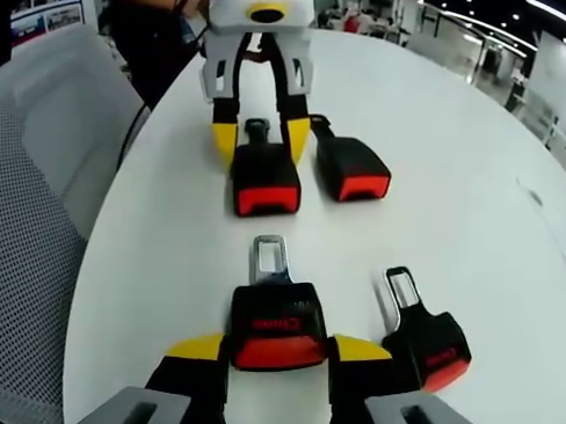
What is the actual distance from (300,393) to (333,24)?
5.853 m

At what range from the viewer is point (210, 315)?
0.472 ft

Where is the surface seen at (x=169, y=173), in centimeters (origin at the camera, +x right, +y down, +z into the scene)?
(-11.6, -4.1, 23.2)

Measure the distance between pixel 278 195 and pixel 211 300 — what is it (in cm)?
9.0

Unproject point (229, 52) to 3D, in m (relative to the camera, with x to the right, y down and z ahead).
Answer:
(-0.044, -0.135, 0.173)

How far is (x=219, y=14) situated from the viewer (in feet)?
0.425

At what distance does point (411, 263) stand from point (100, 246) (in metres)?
0.262

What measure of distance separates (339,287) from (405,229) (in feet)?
0.288

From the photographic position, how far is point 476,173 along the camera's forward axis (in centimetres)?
27.8

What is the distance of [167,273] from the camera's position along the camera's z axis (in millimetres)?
160

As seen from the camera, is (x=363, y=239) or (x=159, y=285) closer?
(x=159, y=285)

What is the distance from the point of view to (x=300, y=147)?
0.224 m

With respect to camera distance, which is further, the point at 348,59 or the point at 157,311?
the point at 348,59

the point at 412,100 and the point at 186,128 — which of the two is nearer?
the point at 186,128

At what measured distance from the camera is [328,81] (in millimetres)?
436

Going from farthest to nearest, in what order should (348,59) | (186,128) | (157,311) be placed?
(348,59) > (186,128) > (157,311)

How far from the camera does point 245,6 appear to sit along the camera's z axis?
124 mm

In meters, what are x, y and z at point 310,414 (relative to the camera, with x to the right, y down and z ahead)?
(0.018, 0.117, 0.106)

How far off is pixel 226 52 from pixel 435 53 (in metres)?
1.576

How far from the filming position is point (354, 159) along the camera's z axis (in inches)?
8.37

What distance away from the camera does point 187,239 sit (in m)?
0.181

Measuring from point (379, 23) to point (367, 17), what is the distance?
29.3 centimetres

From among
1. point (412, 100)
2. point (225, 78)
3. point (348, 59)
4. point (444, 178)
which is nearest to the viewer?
point (225, 78)
